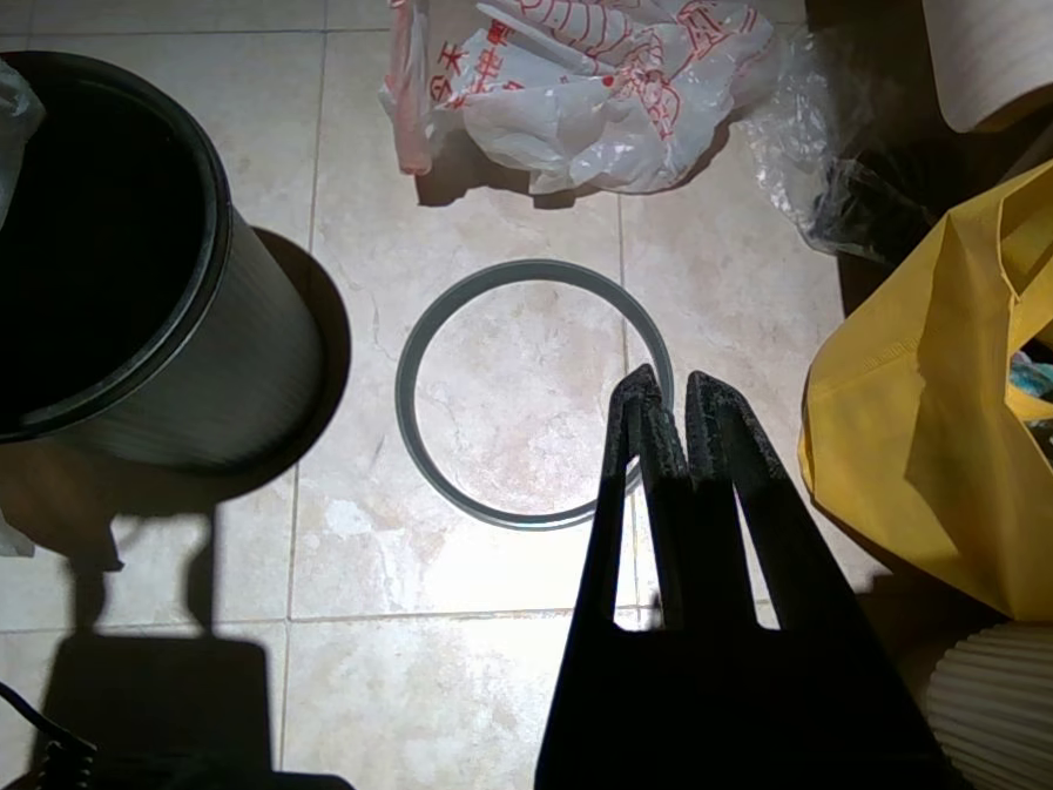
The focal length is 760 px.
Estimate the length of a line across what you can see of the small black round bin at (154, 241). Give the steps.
Actual size ~ 21.9 cm
Edges: (80, 446), (197, 124)
Apparent size = sqrt((197 - 80)**2 + (446 - 124)**2) = 343 px
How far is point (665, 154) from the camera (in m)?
0.789
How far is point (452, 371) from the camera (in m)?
0.749
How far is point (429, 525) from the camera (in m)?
0.708
